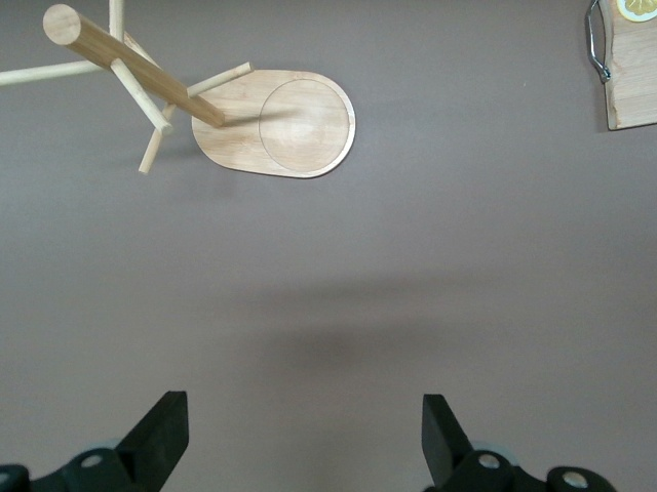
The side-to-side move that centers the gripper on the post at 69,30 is 6.0 in to the left.
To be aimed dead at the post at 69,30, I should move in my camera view up.
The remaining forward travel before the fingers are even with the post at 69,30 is 3.9 in.
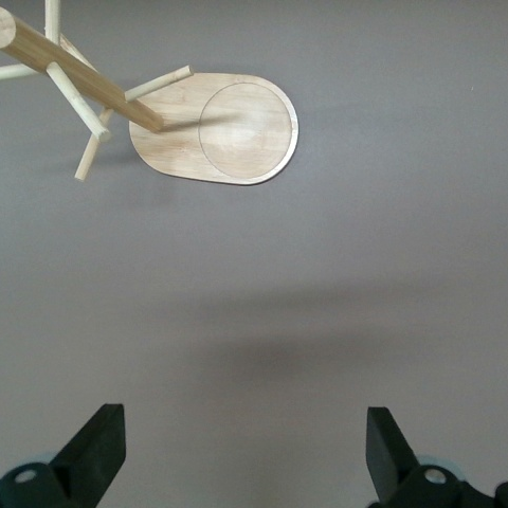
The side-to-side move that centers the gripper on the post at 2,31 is 6.0 in to the left.
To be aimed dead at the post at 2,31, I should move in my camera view up.
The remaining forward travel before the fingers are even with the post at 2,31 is 3.9 in.
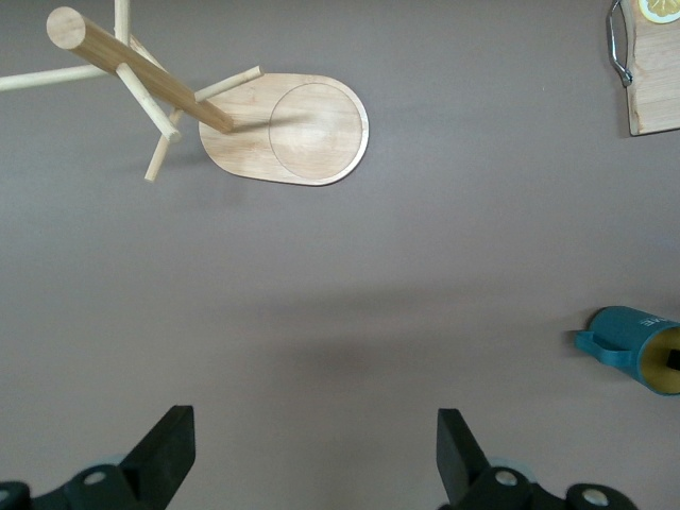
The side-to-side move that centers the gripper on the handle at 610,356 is 12.1 in to the right.
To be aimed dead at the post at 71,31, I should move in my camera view up.
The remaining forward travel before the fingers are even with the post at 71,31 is 3.9 in.
